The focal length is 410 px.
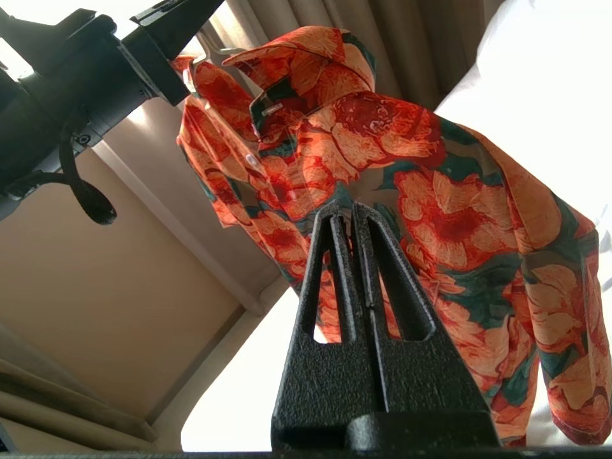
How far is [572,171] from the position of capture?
3.153ft

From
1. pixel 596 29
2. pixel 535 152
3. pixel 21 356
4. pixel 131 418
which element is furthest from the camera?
pixel 131 418

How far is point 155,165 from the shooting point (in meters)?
1.666

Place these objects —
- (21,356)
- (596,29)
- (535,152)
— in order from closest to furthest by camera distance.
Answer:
(596,29) → (535,152) → (21,356)

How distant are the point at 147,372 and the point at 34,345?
0.467 m

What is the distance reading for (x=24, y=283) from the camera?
1.305 metres

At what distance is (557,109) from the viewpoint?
0.989 m

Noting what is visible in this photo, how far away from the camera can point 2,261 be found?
1.257m

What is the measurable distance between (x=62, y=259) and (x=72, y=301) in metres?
0.155

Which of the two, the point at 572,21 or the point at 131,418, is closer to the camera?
the point at 572,21

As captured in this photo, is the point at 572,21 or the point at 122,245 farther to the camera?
the point at 122,245

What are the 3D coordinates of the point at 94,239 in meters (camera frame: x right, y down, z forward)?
(-0.733, 0.035, 1.447)

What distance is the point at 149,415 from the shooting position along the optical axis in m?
1.719

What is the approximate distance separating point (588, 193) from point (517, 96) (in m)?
0.369

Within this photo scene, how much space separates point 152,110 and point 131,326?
0.844 m

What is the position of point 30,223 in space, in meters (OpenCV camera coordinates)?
(-0.852, -0.018, 1.293)

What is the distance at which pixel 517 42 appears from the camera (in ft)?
3.669

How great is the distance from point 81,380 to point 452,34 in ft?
7.292

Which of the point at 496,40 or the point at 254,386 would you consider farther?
the point at 496,40

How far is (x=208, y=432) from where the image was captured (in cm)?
93.4

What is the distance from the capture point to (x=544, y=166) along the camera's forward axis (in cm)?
100.4

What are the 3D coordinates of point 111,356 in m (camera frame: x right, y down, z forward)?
(-0.728, 0.476, 1.557)

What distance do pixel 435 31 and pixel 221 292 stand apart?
65.39 inches
